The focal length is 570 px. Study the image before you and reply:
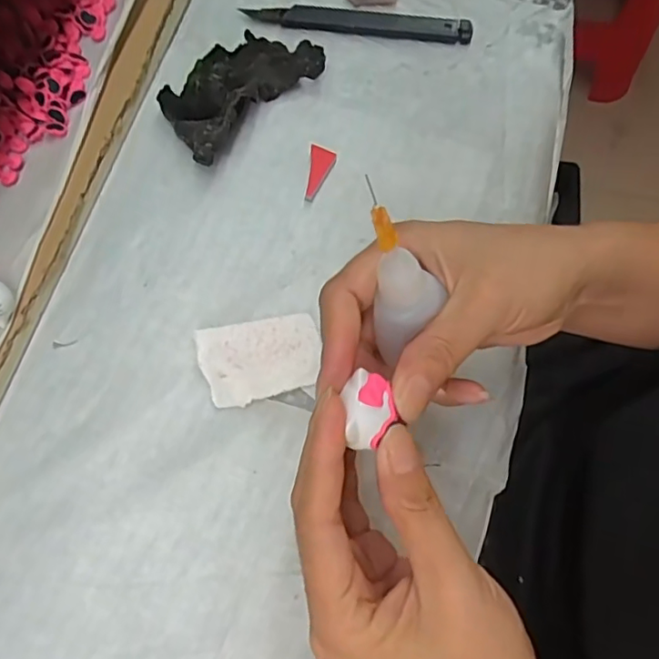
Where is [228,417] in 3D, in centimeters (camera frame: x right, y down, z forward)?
(-5.1, 4.5, 28.8)

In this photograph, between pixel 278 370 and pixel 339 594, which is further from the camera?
pixel 278 370

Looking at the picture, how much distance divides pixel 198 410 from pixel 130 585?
0.087 meters

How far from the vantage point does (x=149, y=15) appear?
1.145ft

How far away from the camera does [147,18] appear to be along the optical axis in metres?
0.348

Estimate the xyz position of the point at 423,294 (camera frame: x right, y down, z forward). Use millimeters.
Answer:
(33, -12, 196)

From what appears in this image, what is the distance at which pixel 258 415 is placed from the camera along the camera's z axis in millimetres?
287

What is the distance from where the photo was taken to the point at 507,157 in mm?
338

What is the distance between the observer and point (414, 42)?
0.365m

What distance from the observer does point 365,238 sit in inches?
12.55

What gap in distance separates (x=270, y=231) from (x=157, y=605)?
7.90 inches

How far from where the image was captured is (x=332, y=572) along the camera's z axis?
17.3 cm

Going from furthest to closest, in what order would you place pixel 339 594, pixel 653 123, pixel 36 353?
pixel 653 123 > pixel 36 353 > pixel 339 594

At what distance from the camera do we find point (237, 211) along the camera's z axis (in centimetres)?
33.0

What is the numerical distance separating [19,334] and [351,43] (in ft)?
0.880

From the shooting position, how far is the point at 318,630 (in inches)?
6.83

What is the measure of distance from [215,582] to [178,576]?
0.058ft

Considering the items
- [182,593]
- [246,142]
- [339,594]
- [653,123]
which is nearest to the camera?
[339,594]

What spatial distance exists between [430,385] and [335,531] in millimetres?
57

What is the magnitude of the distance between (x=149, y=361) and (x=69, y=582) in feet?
0.365

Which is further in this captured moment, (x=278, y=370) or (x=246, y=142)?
(x=246, y=142)

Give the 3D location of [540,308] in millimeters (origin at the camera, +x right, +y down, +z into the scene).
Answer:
(76, -8, 205)

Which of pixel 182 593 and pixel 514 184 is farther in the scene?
pixel 514 184
